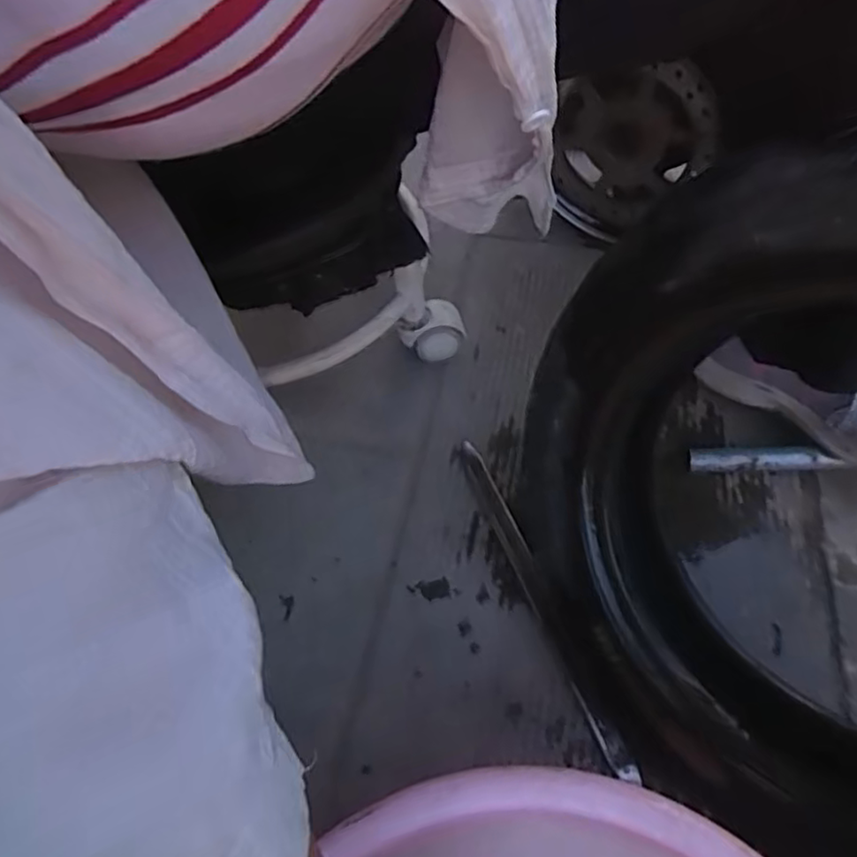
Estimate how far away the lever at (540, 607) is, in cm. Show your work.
Opposite edges: (462, 443), (631, 782)
Real size ≈ 30.1 cm
Size in the image = √((631 − 462)² + (782 − 443)²) = 379 px
Focal length ≈ 660 px
Distance = focal length × real size / size in the image = 660 × 30.1 / 379 = 52.4 cm
